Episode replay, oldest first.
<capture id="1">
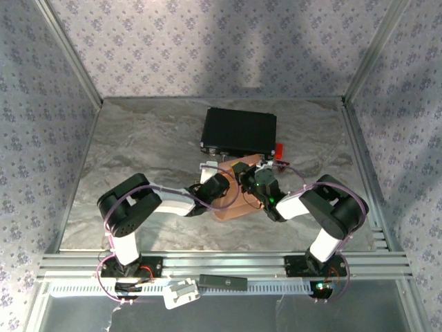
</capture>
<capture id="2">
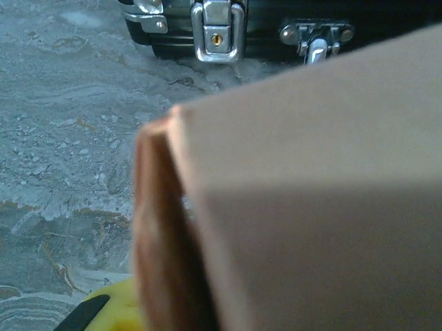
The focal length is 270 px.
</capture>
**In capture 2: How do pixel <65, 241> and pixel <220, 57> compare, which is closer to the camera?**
Pixel <65, 241>

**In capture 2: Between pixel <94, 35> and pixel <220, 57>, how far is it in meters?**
0.097 m

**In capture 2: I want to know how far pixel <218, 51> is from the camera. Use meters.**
0.142 m

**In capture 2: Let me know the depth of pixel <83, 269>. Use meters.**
0.113 m

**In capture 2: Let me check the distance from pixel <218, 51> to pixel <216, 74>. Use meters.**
0.021 m

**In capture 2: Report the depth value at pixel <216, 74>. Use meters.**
0.162 m

